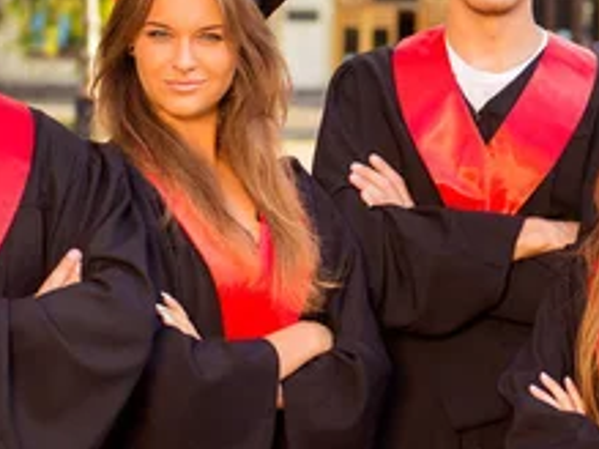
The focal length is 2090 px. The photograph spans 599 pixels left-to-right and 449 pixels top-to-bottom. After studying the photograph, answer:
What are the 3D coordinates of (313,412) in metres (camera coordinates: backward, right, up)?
(-4.62, 0.03, -0.41)

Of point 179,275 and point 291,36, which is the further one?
point 291,36

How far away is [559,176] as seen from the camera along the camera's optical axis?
5157mm

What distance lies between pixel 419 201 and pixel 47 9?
1919 cm

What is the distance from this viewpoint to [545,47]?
528cm

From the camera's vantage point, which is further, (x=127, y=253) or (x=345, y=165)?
(x=345, y=165)

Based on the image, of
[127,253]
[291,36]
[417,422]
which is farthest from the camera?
[291,36]

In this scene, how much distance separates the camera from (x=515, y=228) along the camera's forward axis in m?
4.97

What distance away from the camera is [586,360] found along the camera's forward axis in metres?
4.52

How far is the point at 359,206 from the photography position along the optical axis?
506 centimetres

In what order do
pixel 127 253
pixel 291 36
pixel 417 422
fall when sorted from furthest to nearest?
pixel 291 36 > pixel 417 422 > pixel 127 253

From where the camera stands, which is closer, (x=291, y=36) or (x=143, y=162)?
(x=143, y=162)

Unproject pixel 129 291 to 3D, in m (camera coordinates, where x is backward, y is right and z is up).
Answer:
(-4.26, -0.34, -0.13)

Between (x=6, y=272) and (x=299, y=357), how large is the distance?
2.29 feet

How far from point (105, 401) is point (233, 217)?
74 centimetres

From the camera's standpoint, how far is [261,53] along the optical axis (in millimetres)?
4932

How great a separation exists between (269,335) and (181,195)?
39 cm

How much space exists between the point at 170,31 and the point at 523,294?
41.1 inches

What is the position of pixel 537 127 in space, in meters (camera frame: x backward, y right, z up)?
(-5.15, 0.59, 0.24)

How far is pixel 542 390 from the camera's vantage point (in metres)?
4.50

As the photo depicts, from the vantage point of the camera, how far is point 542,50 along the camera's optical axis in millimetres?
5265

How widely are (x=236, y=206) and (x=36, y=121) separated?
56 centimetres

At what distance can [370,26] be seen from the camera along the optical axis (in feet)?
128
